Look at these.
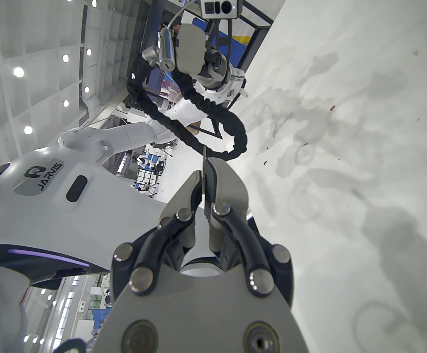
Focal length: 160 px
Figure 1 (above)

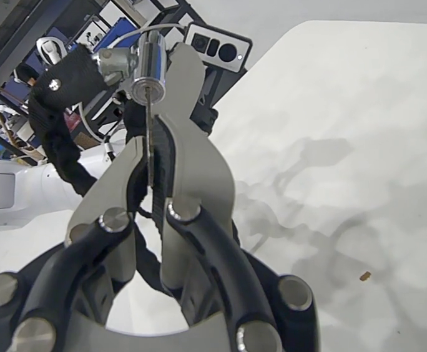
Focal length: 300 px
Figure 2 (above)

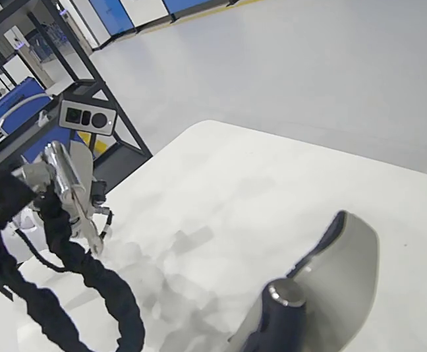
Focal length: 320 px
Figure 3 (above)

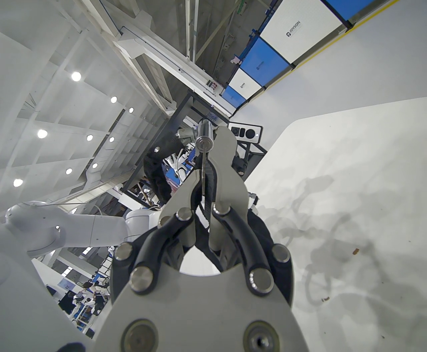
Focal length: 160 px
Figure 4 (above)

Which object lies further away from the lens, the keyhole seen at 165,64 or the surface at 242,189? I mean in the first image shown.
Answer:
the keyhole seen at 165,64
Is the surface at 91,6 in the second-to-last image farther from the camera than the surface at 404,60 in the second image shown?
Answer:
yes
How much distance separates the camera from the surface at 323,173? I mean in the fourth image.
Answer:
359 mm
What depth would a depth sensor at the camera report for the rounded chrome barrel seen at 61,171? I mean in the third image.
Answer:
204 mm
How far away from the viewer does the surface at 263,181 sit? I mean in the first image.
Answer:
423 mm
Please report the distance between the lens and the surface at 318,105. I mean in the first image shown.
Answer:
324 mm
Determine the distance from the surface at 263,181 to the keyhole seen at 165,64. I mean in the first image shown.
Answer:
346 mm
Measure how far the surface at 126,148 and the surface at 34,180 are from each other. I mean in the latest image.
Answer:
3488 mm
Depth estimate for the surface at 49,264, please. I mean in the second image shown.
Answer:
72 mm
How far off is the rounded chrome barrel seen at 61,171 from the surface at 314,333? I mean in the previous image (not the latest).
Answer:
184 mm
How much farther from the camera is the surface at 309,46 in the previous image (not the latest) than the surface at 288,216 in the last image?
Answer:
2159 mm
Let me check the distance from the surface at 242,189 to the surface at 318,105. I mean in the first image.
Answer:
342 mm
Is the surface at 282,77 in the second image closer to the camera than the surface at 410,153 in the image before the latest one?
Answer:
yes
